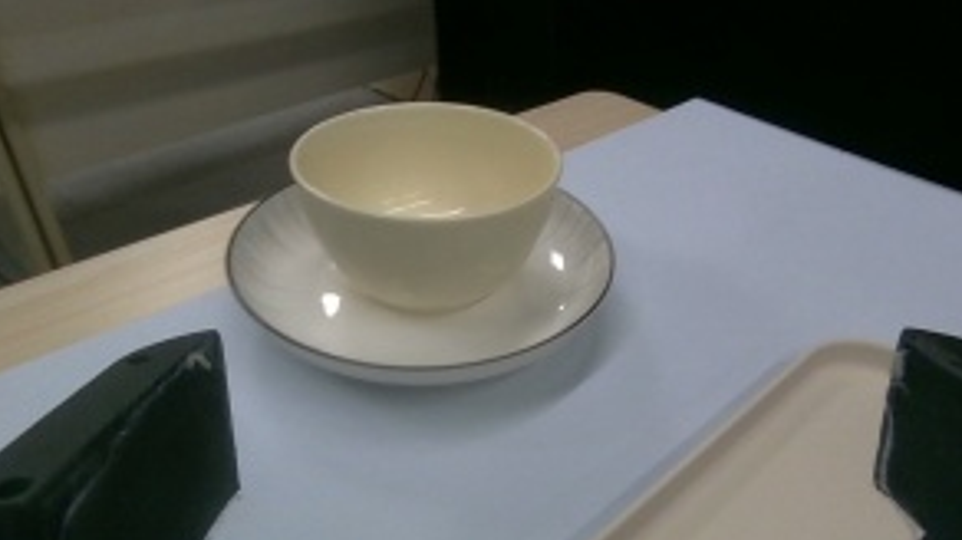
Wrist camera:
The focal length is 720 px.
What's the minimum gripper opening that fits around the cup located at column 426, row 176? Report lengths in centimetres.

10.1 cm

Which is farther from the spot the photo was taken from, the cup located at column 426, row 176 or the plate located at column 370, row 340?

the cup

